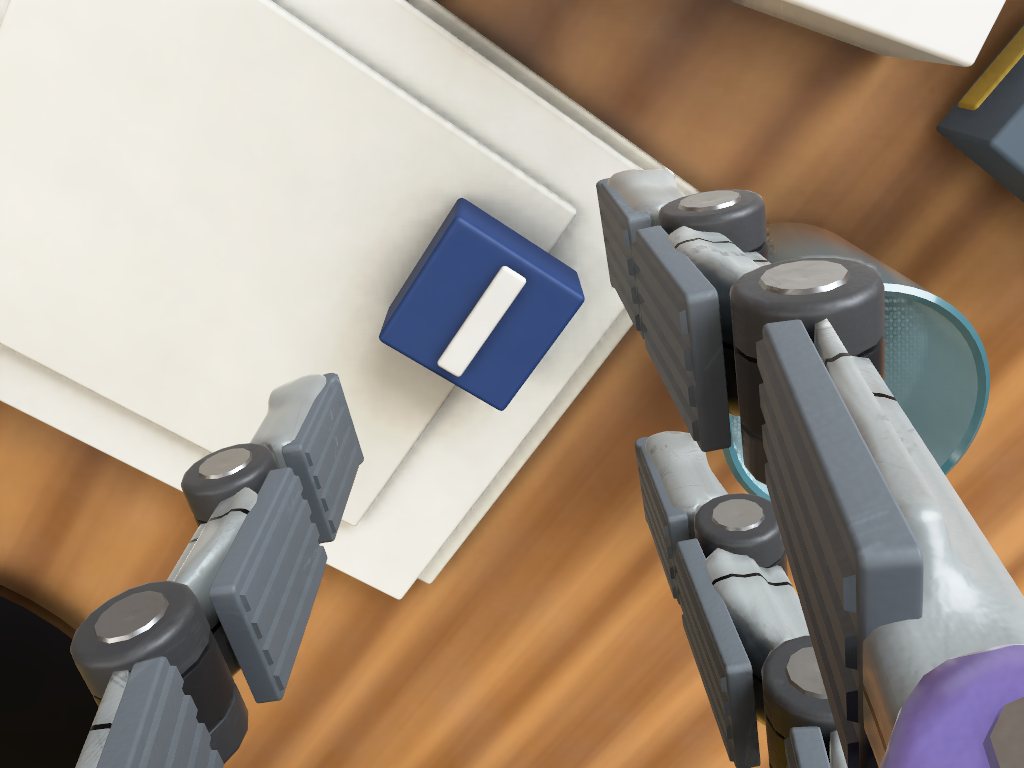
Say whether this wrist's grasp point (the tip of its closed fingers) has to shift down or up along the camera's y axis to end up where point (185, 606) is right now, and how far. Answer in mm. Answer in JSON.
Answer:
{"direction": "down", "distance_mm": 17}

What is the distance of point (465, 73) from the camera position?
0.955 ft

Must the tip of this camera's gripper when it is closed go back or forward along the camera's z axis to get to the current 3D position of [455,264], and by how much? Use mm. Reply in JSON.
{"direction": "forward", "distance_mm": 134}

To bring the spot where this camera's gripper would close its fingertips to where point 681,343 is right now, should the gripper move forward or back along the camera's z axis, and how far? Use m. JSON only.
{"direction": "back", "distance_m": 0.054}

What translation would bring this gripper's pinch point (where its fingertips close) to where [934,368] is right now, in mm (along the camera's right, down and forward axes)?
(159, -15, 153)

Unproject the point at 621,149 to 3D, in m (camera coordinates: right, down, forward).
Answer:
(0.042, -0.089, 0.311)

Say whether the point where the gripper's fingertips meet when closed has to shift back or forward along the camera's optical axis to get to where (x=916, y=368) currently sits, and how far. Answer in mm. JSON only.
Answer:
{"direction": "forward", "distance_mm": 166}

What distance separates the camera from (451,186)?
301 millimetres

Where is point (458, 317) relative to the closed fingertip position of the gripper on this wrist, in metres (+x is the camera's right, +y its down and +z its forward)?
(-0.014, -0.033, 0.142)

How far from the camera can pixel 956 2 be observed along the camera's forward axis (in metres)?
0.246

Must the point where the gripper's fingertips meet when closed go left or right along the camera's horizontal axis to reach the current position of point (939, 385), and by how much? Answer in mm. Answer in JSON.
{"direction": "right", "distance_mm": 160}

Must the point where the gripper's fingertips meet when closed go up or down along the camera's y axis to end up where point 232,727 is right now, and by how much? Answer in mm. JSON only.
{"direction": "down", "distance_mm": 34}

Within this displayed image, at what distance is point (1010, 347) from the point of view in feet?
1.198

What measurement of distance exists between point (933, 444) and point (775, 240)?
0.308ft

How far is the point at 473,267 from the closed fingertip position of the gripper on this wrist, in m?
0.143

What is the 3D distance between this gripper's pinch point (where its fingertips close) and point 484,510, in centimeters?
23.7

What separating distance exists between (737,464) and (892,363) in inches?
3.76

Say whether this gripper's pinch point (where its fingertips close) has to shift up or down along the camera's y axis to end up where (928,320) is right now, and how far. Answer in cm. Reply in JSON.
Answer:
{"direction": "up", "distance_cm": 3.2}

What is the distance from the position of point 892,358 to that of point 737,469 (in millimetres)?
97

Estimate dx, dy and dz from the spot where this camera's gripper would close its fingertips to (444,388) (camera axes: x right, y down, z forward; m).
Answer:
(-0.023, -0.008, 0.189)
